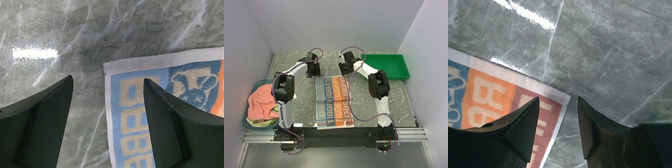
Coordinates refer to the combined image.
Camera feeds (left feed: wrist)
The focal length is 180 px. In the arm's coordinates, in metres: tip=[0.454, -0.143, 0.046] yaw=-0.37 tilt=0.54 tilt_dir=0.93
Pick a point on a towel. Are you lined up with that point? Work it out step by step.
Towel: at (196, 87)
Where the gripper would land: (104, 66)
Offset right in the picture ≈ 0.106 m
Offset up in the picture ≈ -0.031 m
Picture right, in the arm's axes = (cos(yaw), sin(yaw)) = (cos(-0.37), sin(-0.37)) = (0.932, -0.362)
Picture up, in the arm's axes = (-sin(yaw), cos(yaw)) = (0.362, 0.932)
Move = offset right × picture right + offset up × picture up = 0.106 × (0.932, -0.362) + (-0.031) × (0.362, 0.932) = (0.088, -0.067) m
New position = tip + move = (0.454, -0.143) + (0.088, -0.067) = (0.542, -0.210) m
Length of the move = √(0.088² + (-0.067)²) = 0.111 m
Lined up (within 0.02 m)? 0.111 ≥ 0.02, so no
